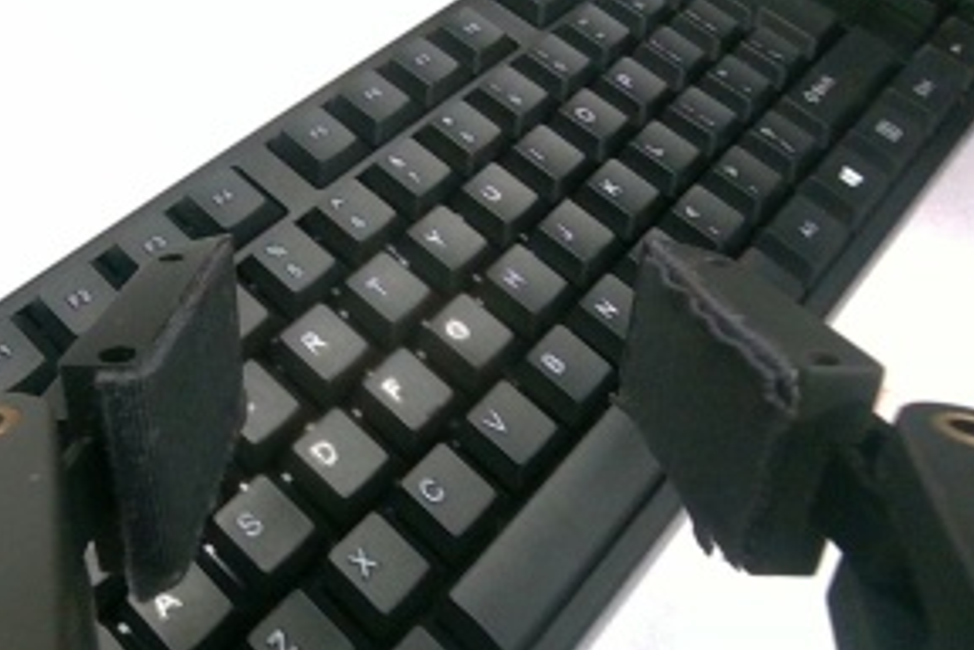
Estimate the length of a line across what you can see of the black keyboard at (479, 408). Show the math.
True size ~ 12.8 cm
Edge pixels: (285, 115), (607, 601)
Apparent size = sqrt((607 - 285)**2 + (601 - 115)**2) = 583 px
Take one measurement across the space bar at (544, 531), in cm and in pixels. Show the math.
True size ~ 1.5 cm
Edge pixels: (521, 512), (586, 566)
Apparent size = sqrt((586 - 521)**2 + (566 - 512)**2) = 85 px
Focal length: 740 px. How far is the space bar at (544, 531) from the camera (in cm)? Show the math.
Depth = focal length * true size / apparent size = 740 * 1.5 / 85 = 13.1 cm
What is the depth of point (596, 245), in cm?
16.4
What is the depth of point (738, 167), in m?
0.18
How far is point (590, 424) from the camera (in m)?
0.15
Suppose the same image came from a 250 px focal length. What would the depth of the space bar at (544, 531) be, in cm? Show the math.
Depth = focal length * true size / apparent size = 250 * 1.5 / 85 = 4.4 cm
